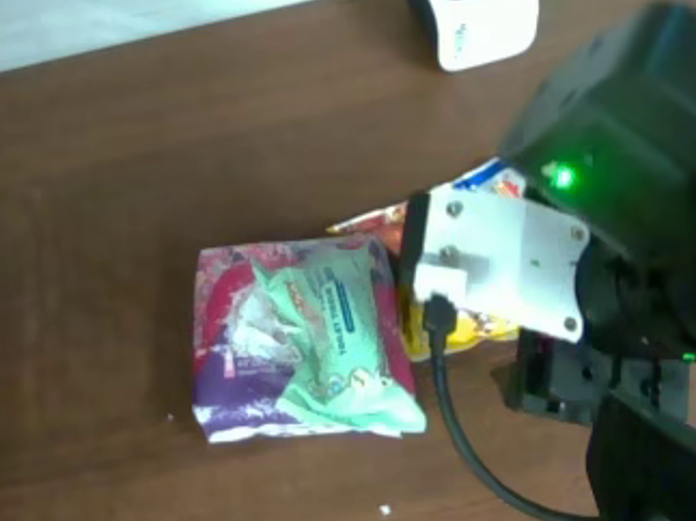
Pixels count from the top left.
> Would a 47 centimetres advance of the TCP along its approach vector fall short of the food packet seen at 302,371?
no
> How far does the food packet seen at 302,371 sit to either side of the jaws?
3.1 centimetres to the right
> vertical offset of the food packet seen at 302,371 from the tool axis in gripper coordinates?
19.8 centimetres down
